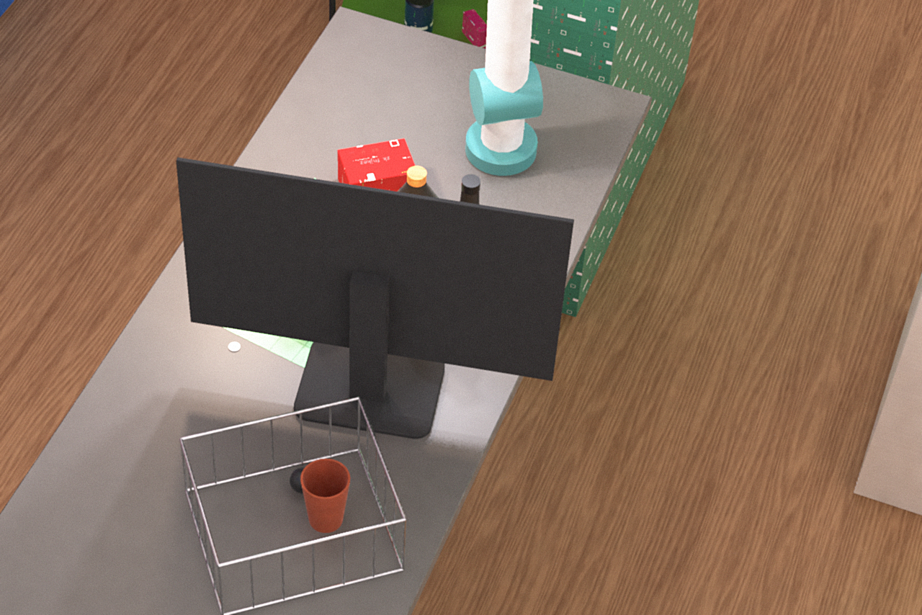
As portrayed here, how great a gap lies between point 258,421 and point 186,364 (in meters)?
0.286

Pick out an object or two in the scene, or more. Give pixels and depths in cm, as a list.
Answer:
- cup (325, 493): 285.3 cm

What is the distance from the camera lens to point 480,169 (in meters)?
3.355

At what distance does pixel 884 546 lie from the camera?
3984 mm

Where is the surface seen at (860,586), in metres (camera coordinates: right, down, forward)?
(0.823, 0.575, 3.917)

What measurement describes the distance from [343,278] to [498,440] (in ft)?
4.444

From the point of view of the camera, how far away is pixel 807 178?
4.697 metres

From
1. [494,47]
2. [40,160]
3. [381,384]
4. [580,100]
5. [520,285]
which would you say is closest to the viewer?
[520,285]

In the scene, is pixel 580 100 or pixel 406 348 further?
pixel 580 100

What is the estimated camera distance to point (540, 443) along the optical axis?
13.513 feet

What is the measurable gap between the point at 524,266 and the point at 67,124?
2256 millimetres

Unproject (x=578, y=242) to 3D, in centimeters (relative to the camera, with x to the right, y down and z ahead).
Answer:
(20.2, -11.2, 325.9)

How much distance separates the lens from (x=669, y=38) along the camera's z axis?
14.497 ft

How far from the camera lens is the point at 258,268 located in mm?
2848

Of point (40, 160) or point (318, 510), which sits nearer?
point (318, 510)

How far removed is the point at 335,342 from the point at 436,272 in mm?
249

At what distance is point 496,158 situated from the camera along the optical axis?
3.333 meters

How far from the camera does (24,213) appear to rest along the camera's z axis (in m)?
4.494
